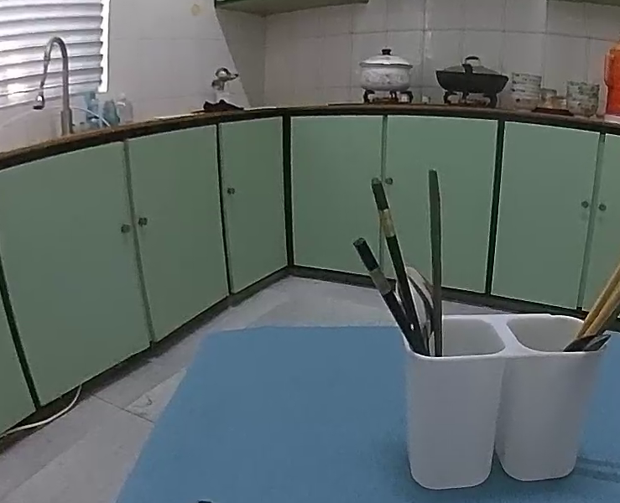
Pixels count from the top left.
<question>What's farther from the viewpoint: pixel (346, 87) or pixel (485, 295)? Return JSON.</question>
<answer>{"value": "pixel (346, 87)"}</answer>
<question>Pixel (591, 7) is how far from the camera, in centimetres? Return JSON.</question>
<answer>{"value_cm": 186}</answer>
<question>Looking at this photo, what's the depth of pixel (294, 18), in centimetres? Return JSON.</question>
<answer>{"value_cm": 268}</answer>
